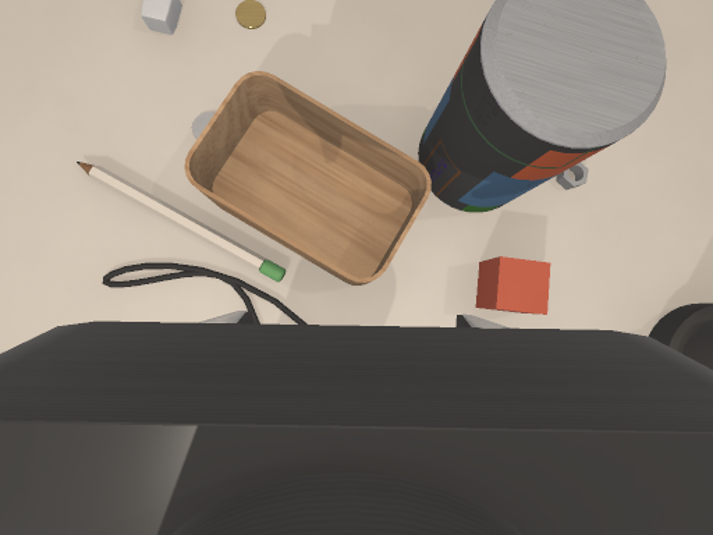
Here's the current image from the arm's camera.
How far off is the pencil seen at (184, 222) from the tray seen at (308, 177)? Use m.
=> It's about 0.080 m.
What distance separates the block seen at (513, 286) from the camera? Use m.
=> I'd say 0.209 m.
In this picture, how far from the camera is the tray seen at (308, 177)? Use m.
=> 0.234 m, roughly.
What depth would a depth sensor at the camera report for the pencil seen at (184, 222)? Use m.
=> About 0.221 m from the camera.
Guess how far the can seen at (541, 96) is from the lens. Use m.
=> Approximately 0.133 m.
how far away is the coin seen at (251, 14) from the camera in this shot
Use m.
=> That's 0.243 m.
